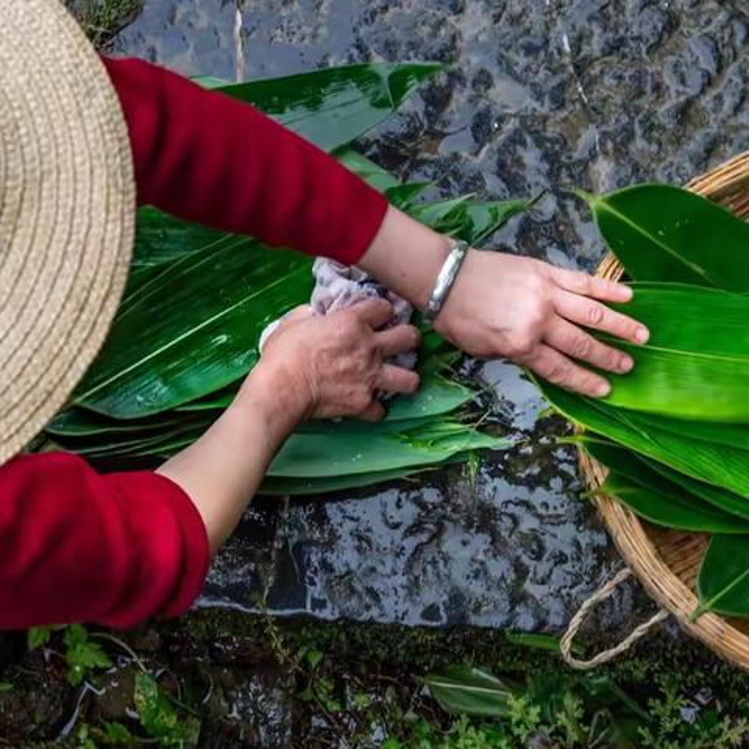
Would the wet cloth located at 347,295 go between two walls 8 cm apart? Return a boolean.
False
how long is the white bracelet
7 cm.
